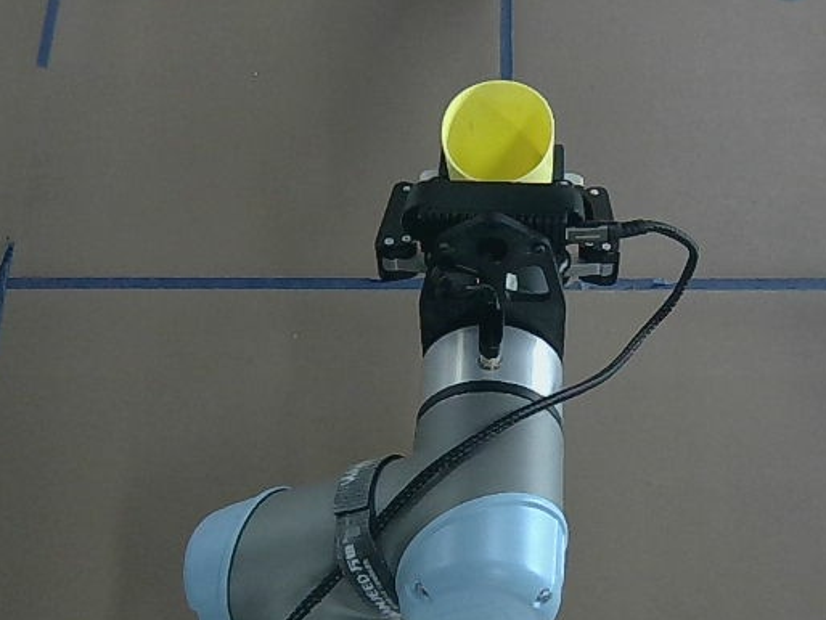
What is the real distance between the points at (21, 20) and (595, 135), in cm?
51.3
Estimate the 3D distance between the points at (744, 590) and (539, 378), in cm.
32.7
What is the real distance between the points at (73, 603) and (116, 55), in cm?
47.8
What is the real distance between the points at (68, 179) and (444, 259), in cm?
52.6
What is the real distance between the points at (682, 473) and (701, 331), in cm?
11.9
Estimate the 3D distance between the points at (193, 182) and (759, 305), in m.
0.47
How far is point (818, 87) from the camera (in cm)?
97.2
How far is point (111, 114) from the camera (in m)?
0.94
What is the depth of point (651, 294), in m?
0.90
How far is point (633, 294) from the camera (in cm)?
89.4
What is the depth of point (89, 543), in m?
0.82
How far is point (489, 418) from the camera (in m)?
0.53
